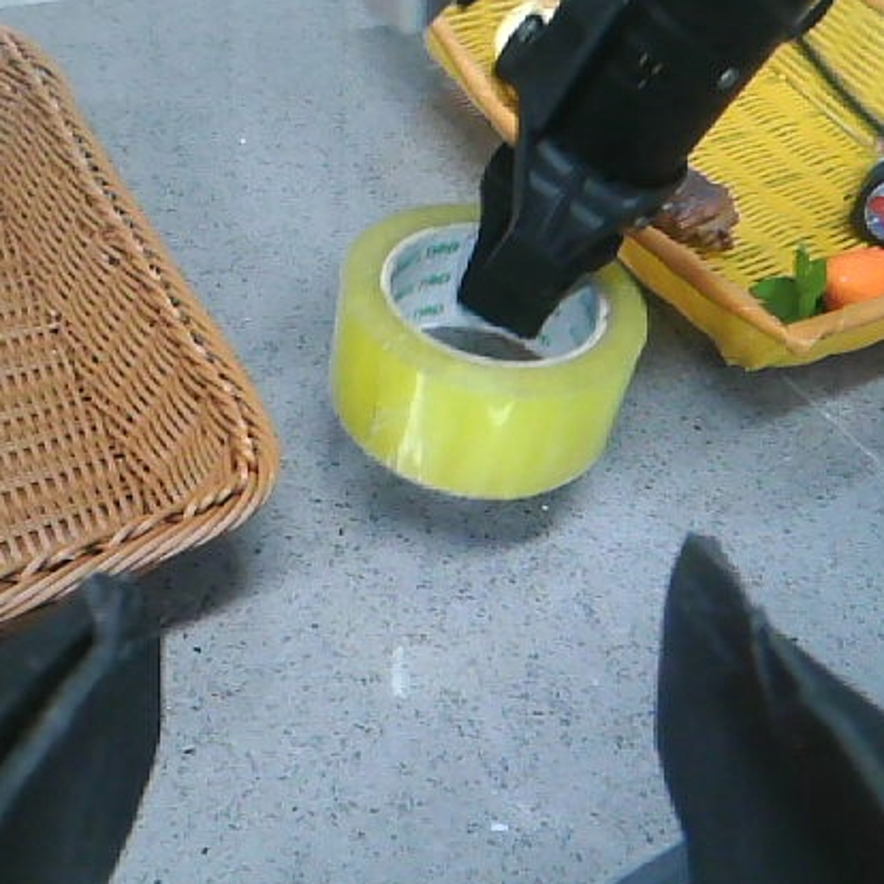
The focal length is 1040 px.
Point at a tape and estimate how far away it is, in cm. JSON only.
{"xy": [472, 411], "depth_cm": 33.7}
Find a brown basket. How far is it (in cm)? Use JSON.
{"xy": [3, 411], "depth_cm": 41.1}
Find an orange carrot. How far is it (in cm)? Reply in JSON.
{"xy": [863, 276], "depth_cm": 48.6}
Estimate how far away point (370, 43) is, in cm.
69.2
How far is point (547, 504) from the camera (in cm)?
42.9
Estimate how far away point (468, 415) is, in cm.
33.9
